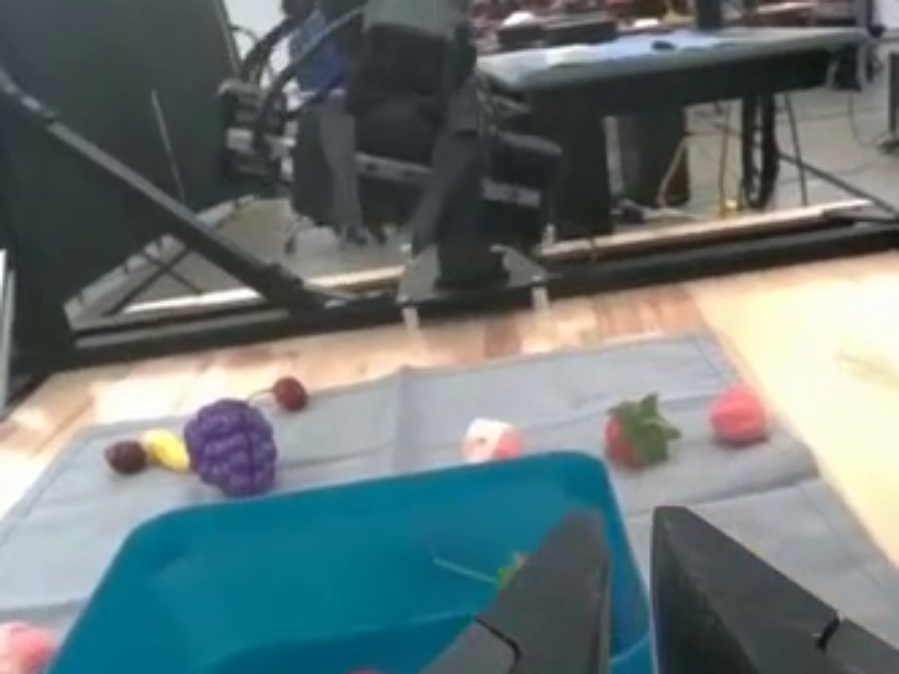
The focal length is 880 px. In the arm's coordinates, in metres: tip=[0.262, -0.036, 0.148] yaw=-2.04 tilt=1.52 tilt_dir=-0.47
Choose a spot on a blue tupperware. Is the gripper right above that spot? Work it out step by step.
Blue tupperware: at (190, 642)
Going straight down, the gripper lands: below the image
Offset right in the image ≈ -0.166 m
Offset up in the image ≈ 0.190 m
Image right, in the arm's axes = (cos(yaw), sin(yaw)) = (cos(-2.04), sin(-2.04)) = (-0.452, -0.892)
Image up, in the arm's axes = (-sin(yaw), cos(yaw)) = (0.892, -0.452)
Move = offset right × image right + offset up × image up = -0.166 × (-0.452, -0.892) + 0.190 × (0.892, -0.452) = (0.245, 0.062) m
Goal = tip + move = (0.262, -0.036) + (0.245, 0.062) = (0.507, 0.026) m
Distance to move = √(0.245² + 0.062²) = 0.253 m
Lined up (within 0.02 m)? 0.253 ≥ 0.02, so no
